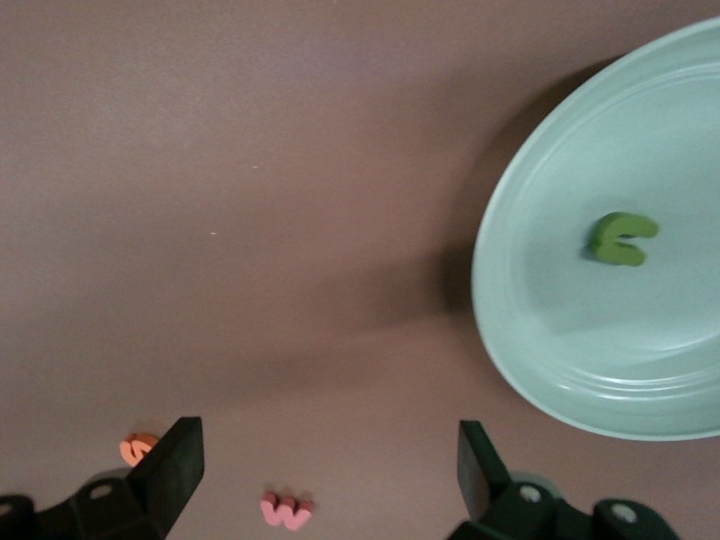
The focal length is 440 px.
### In the gripper frame, how far must I translate up or down so I'm aligned with the blue plate at x=605, y=345? Roughly is fine.
Estimate: 12 millimetres up.

### How should I move, left or right, to get my gripper in line with the blue plate at x=605, y=345?
right

### How much more forward travel do the fingers need to be level with the blue plate at x=605, y=345? Roughly is fine.
Looks like 69 millimetres.

